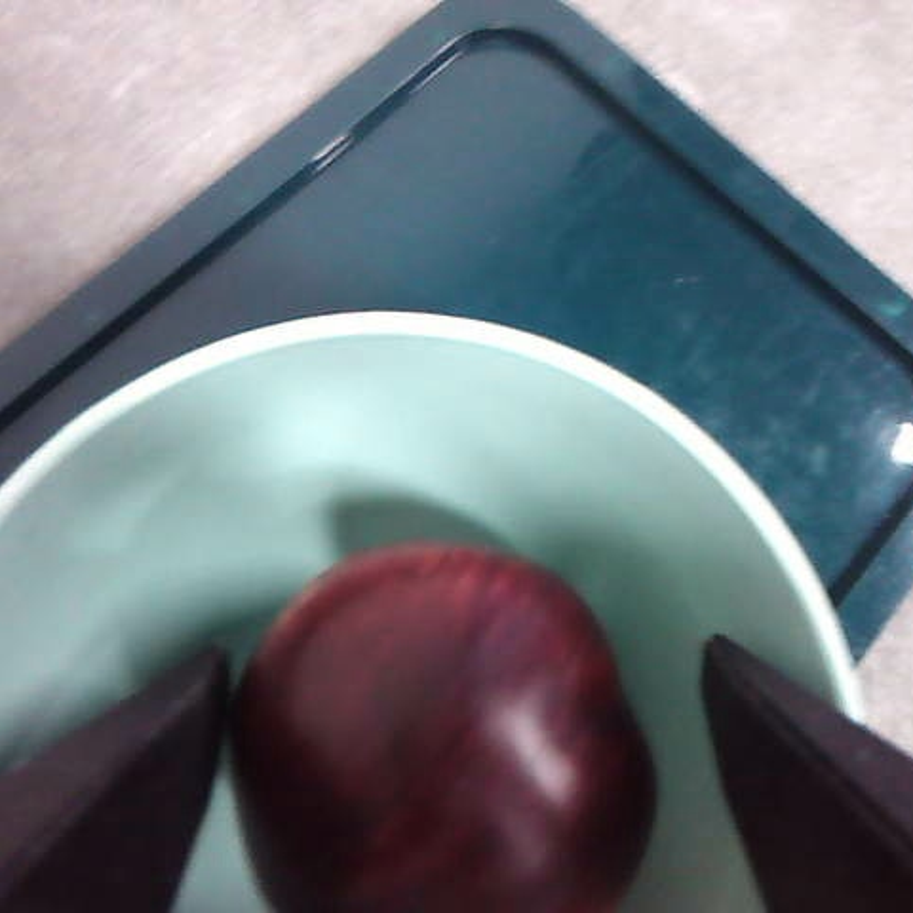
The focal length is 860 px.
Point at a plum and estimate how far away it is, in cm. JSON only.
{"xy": [446, 744], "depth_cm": 10.1}
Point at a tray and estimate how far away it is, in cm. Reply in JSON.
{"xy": [645, 212], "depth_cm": 19.9}
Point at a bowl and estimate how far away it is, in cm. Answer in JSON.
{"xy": [134, 516], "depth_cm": 13.1}
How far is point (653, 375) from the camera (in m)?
0.19
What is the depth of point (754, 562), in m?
0.12
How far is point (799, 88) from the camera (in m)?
0.22
